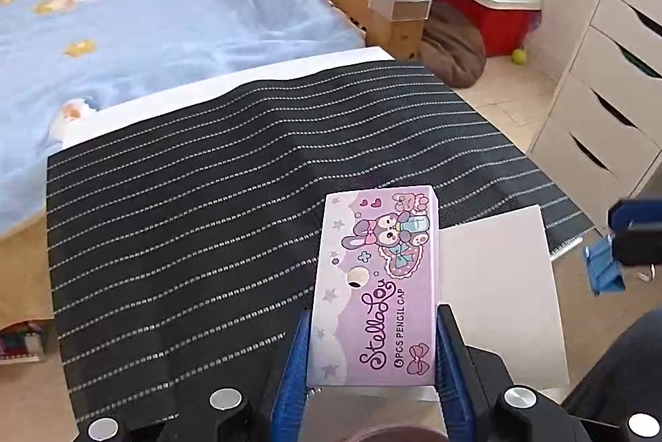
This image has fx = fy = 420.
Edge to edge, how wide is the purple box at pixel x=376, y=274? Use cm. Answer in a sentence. The true width of the purple box at pixel x=376, y=274 is 3.4 centimetres.
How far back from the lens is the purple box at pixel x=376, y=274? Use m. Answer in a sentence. The purple box at pixel x=376, y=274 appears at a camera distance of 0.115 metres.
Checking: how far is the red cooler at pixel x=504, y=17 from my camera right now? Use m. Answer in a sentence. The red cooler at pixel x=504, y=17 is at a depth of 1.452 metres.
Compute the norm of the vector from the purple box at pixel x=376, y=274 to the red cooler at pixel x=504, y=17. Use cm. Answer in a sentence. From the purple box at pixel x=376, y=274 to the red cooler at pixel x=504, y=17 it is 164.7 centimetres.
